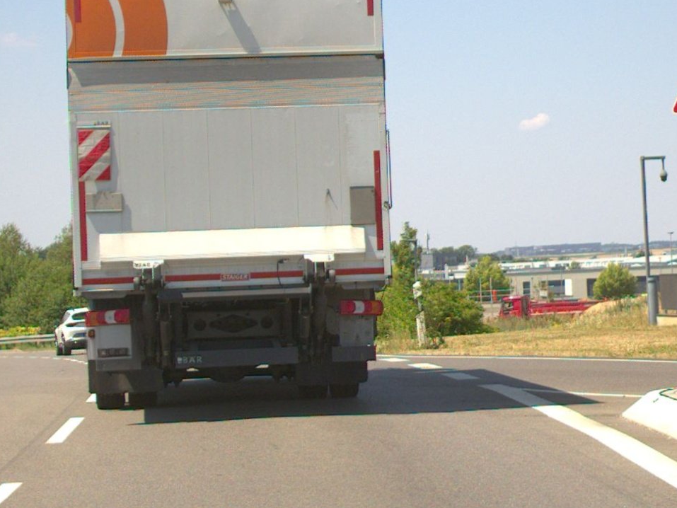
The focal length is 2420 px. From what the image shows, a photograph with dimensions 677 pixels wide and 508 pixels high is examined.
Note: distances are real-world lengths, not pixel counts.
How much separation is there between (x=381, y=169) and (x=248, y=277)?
1.33 m

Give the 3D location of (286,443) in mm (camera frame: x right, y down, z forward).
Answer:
(-366, 1344, 17333)

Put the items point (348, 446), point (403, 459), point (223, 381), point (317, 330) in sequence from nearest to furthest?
point (403, 459) < point (348, 446) < point (317, 330) < point (223, 381)

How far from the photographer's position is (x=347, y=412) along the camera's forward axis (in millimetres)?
20505

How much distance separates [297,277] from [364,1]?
2217 millimetres

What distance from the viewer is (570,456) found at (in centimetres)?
1560

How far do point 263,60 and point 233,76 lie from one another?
0.87 ft

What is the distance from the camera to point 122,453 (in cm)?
1719

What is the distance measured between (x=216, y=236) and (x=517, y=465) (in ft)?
15.2

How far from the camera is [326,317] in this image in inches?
749

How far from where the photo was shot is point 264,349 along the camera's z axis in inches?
769

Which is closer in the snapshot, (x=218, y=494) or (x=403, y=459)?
(x=218, y=494)

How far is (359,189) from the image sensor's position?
19.0m

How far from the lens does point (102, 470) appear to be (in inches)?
634

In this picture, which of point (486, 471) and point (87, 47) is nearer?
point (486, 471)

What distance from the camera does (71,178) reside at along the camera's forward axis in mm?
18910

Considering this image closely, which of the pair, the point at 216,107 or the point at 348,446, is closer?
the point at 348,446

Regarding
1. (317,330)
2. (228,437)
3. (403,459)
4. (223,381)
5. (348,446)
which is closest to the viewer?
(403,459)

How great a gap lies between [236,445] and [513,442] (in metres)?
2.03

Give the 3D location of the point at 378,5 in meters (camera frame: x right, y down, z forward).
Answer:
(0.31, -1.93, 18.99)

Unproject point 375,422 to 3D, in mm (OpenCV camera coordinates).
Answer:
(289, 1315, 19135)

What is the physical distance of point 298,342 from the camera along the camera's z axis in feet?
63.5

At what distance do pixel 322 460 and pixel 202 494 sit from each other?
6.42 ft
